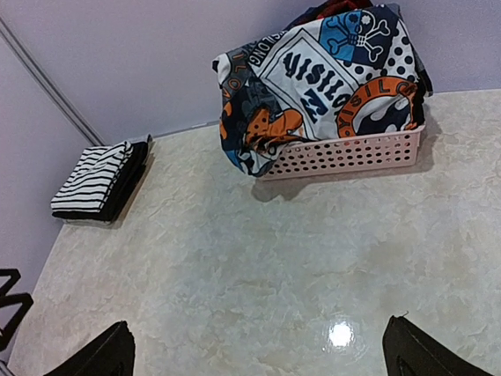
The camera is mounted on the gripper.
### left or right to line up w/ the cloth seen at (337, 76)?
right

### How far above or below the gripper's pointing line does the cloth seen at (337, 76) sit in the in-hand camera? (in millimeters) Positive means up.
66

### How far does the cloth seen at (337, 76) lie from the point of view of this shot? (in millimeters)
376

